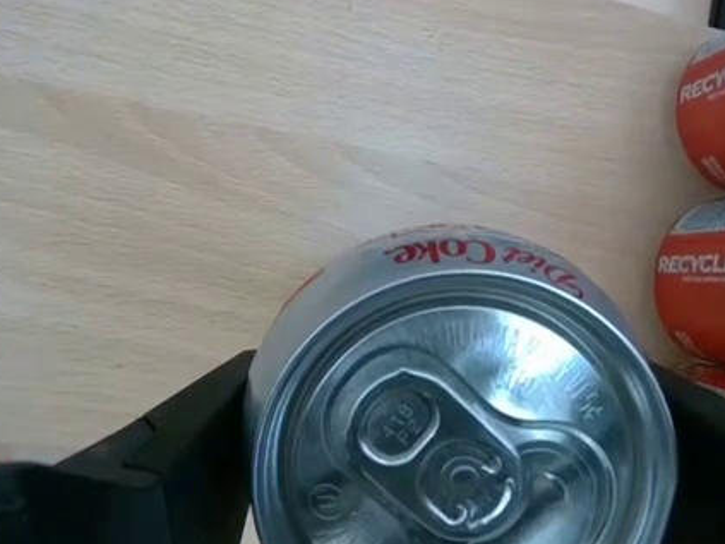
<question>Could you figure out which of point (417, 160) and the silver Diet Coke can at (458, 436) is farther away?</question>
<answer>point (417, 160)</answer>
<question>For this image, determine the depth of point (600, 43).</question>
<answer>21.1 centimetres</answer>
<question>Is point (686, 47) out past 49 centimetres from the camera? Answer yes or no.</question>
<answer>no</answer>
